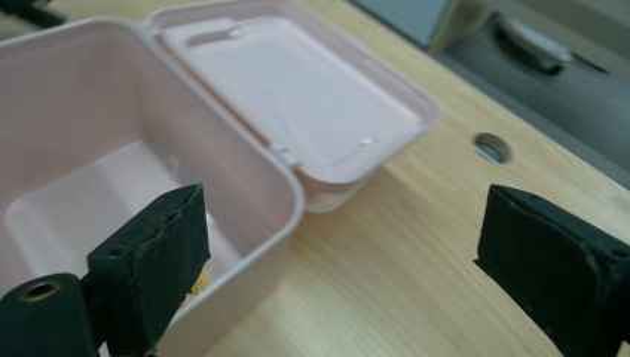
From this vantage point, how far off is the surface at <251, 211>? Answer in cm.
29.3 cm
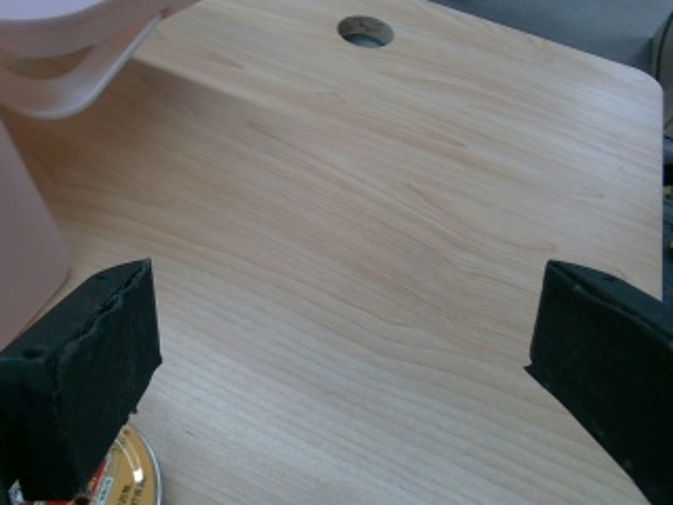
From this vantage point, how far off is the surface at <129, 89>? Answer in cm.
31.7 cm
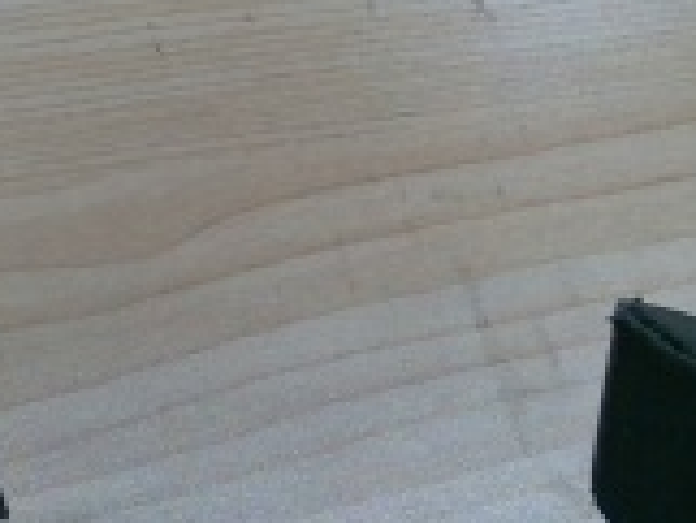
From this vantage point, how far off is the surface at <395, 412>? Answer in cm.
14.9 cm
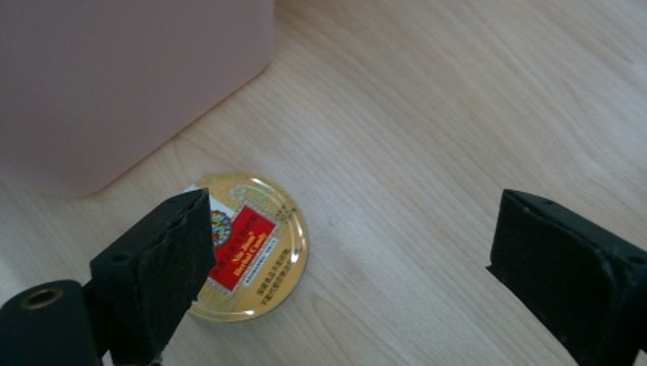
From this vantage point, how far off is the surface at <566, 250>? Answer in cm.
6.9 cm
